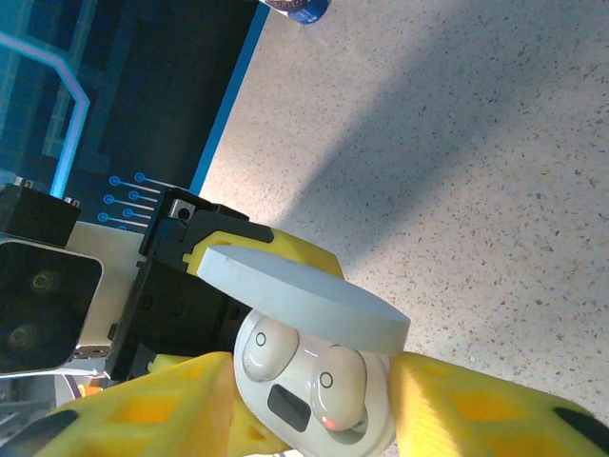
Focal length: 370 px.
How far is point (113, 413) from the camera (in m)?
0.065
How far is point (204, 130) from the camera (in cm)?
72.1
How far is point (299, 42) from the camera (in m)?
0.533
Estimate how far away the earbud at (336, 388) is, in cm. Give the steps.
Actual span ≈ 1.4 cm
Edges: (312, 388), (365, 388)
Span in pixels = 365 - 312 = 53 px
Depth = focal length × actual span / span in pixels = 370 × 1.4 / 53 = 9.8 cm
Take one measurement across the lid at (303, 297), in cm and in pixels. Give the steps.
Actual span ≈ 5.4 cm
Edges: (203, 258), (405, 338)
Span in pixels = √((405 - 203)² + (338 - 258)²) = 217 px
